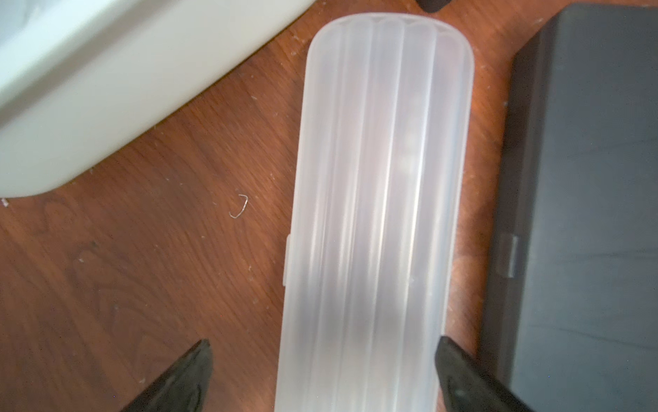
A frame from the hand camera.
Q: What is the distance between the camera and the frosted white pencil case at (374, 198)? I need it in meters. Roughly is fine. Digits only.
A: 0.12
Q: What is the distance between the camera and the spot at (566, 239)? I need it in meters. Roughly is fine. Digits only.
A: 0.10
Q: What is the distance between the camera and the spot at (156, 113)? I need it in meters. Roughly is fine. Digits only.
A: 0.11
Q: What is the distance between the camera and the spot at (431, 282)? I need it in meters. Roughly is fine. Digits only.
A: 0.12
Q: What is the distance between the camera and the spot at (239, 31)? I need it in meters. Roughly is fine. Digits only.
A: 0.10
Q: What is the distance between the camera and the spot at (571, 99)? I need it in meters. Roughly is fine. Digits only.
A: 0.10
